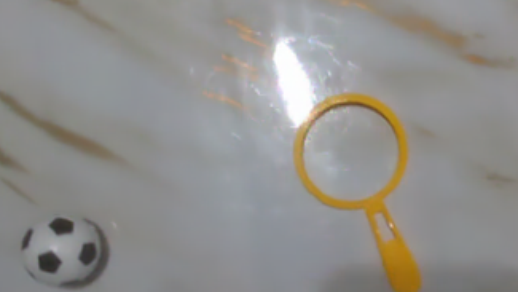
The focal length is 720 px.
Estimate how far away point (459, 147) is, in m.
0.382
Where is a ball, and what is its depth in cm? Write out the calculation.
Position in the image: (62, 243)
Edge pixels: (62, 217), (62, 286)
Size in pixels = 286 − 217 = 69 px
True size ≈ 3.2 cm
Distance = focal length × true size ÷ size in pixels = 720 × 3.2 ÷ 69 = 33.4 cm
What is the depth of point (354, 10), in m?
0.380
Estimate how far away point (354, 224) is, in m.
0.378
